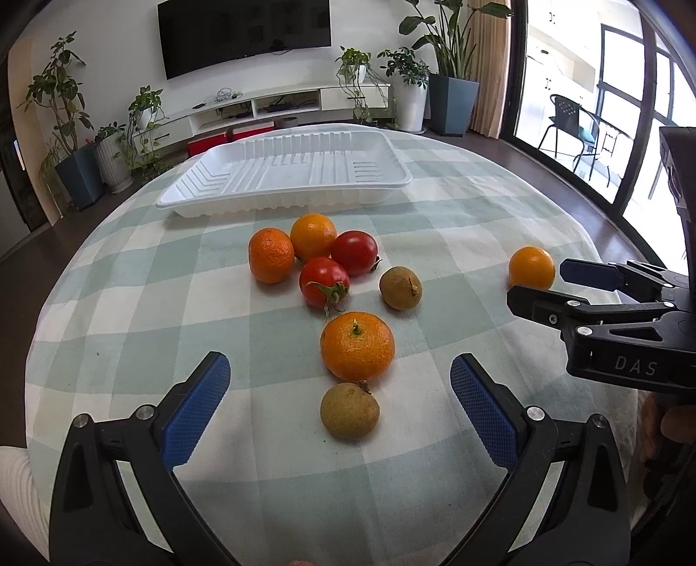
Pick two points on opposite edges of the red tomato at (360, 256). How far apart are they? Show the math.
Physical size ≈ 3.4 cm
Endpoints: (339, 235), (373, 269)
Apparent size = √((373 - 339)² + (269 - 235)²) = 48 px
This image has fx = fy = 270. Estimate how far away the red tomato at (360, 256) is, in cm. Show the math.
Distance = focal length × physical size / apparent size = 270 × 3.4 / 48 = 19.1 cm
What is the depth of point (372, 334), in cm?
12.9
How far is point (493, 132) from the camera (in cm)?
196.1
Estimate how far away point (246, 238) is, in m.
0.23
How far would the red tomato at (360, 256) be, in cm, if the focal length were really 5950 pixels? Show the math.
Distance = focal length × physical size / apparent size = 5950 × 3.4 / 48 = 421.5 cm
